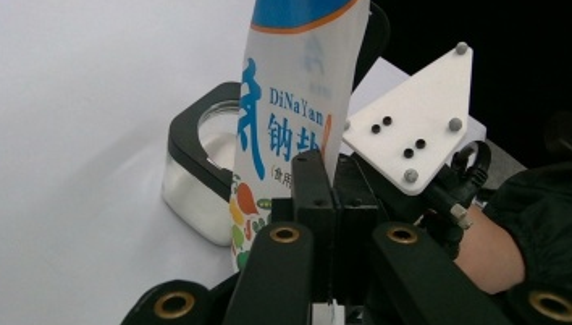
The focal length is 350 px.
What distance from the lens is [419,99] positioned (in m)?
0.167

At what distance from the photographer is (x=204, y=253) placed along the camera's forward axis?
0.821 ft

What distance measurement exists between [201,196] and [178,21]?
0.242 metres

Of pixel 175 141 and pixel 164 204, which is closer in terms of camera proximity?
pixel 175 141

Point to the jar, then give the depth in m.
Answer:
(201,170), 0.197 m

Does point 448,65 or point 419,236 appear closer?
point 419,236

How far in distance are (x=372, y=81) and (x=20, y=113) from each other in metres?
0.361

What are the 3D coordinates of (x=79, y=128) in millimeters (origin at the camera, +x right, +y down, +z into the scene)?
(-159, -26, 270)

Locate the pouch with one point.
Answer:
(299, 94)

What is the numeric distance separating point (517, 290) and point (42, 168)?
0.280 m

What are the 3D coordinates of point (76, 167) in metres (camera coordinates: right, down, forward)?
(-0.152, 0.004, 0.253)

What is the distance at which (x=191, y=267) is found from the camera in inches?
9.50

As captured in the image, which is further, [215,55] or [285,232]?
[215,55]

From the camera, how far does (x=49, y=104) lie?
0.273 meters

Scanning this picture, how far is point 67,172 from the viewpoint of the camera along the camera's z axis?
249 mm

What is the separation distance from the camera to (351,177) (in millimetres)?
98

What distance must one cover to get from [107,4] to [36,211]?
0.230 m

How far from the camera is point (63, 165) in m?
0.250

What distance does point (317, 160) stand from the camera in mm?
105
